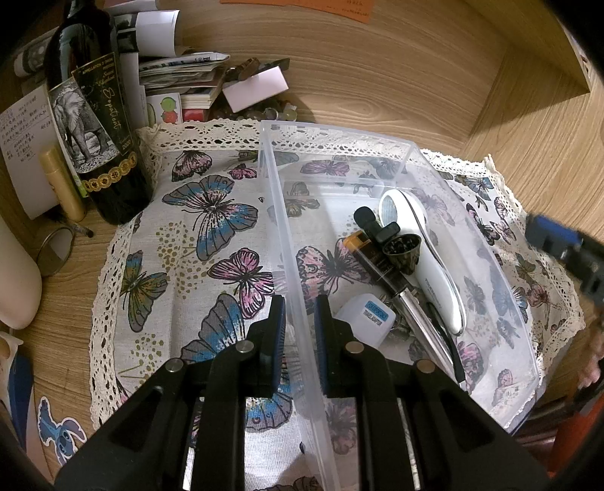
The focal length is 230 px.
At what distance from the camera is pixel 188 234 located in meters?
0.183

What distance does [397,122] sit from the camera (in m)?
0.359

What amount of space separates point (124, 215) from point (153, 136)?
0.088 metres

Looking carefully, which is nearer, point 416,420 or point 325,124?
point 416,420

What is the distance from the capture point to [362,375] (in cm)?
6.3

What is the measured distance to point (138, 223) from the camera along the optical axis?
178 millimetres

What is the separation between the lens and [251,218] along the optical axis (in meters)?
0.204

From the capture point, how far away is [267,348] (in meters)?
0.076

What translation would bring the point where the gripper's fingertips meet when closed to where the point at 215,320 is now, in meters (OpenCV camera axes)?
(-0.059, 0.017, 0.015)

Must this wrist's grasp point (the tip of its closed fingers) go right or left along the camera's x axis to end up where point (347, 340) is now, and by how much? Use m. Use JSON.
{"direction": "right", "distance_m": 0.018}

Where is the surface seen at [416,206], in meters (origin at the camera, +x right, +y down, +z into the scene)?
(0.107, -0.036, 0.196)

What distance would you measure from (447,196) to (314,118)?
0.252 m

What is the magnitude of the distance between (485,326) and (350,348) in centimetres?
20.9

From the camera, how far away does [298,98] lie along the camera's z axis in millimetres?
304

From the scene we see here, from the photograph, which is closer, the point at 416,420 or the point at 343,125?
the point at 416,420

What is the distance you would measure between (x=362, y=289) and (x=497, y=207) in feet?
1.231

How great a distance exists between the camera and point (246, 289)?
0.163 meters

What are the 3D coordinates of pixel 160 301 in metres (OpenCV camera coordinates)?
(-0.104, 0.042, 0.144)

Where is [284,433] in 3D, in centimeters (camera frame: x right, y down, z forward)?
(-1.1, 11.6, 10.8)

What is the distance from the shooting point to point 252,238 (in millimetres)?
191

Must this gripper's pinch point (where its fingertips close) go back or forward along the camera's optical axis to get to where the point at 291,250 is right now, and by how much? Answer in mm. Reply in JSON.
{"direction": "back", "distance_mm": 20}

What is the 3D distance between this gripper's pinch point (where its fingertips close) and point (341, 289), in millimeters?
57

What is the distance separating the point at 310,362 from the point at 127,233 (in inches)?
7.80

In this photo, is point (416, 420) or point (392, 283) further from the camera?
point (392, 283)

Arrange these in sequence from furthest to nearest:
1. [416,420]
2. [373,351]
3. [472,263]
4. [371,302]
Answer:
[472,263], [371,302], [373,351], [416,420]

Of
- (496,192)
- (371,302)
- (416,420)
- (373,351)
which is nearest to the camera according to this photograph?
(416,420)

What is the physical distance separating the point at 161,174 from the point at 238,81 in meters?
0.137
